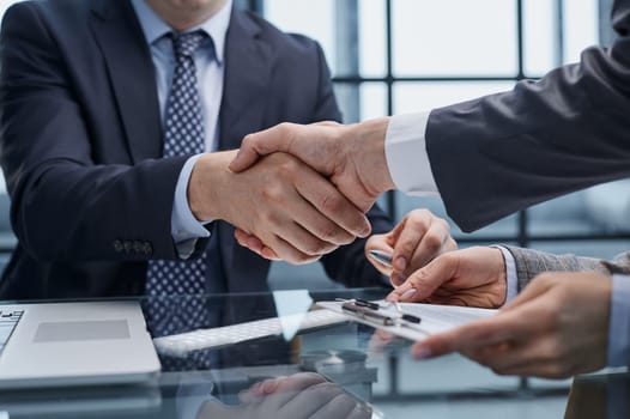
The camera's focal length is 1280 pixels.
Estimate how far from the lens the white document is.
~134 cm

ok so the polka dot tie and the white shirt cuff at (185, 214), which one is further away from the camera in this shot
the polka dot tie

